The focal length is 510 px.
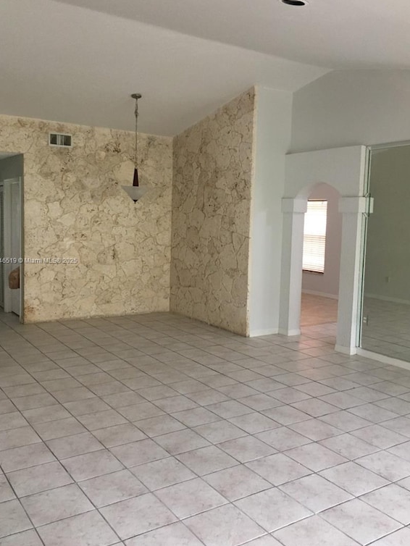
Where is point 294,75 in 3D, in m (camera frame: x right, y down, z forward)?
(1.10, -2.42, 6.15)

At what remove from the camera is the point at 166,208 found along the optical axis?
8326mm

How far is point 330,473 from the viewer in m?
3.28

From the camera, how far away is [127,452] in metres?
3.52

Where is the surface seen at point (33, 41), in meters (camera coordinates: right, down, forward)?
(-1.67, -2.26, 4.92)

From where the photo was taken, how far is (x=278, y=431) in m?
3.89

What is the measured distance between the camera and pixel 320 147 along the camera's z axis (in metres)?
6.36

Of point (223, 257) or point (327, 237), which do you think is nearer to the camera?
point (223, 257)

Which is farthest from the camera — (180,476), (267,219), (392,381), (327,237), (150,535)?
(327,237)

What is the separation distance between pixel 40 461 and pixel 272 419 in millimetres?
1790

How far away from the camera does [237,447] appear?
11.9 feet

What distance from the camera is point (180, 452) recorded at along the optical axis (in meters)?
3.53

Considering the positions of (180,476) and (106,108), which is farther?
(106,108)

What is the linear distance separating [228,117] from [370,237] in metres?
2.52

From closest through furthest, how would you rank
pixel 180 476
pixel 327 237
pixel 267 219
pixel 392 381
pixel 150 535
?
pixel 150 535
pixel 180 476
pixel 392 381
pixel 267 219
pixel 327 237

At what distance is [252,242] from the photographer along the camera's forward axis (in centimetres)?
663

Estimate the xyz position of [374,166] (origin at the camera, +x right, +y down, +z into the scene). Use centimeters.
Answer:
(193, -122, 572)

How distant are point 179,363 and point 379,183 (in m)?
3.05

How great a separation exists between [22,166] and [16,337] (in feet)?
7.78

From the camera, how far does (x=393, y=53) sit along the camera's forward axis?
4.74 metres

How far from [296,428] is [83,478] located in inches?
65.5

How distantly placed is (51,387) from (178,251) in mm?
3846

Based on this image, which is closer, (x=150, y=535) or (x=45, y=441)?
(x=150, y=535)
